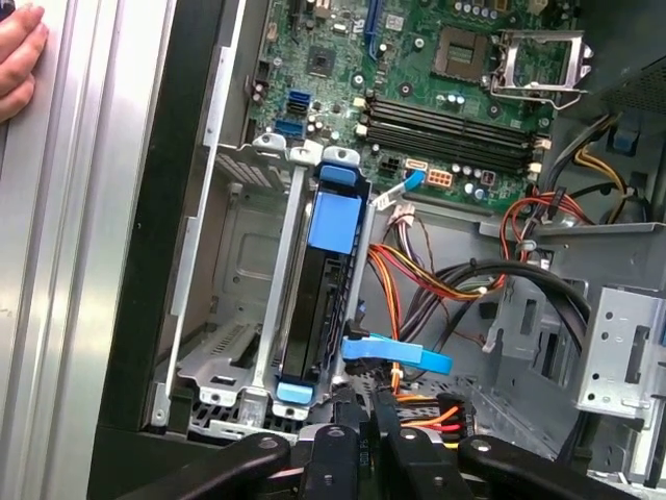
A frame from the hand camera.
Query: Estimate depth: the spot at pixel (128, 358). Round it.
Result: 18 cm.
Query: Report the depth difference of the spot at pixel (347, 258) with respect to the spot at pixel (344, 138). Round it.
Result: -14 cm.
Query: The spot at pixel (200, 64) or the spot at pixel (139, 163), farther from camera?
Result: The spot at pixel (139, 163).
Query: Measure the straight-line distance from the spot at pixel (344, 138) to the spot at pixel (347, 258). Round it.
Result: 17 cm.
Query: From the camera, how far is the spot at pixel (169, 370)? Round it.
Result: 19 cm.
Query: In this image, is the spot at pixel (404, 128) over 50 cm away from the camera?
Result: No.
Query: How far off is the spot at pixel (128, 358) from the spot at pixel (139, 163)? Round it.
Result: 22 cm.
